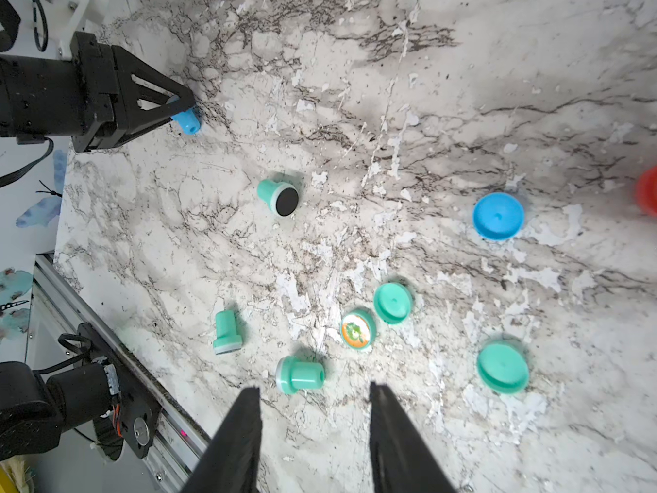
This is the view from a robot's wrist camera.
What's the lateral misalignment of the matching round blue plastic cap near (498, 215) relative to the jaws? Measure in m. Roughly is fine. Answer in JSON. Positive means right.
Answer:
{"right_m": 0.11}
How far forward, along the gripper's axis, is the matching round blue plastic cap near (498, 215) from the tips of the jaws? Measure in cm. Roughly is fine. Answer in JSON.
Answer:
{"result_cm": 11}
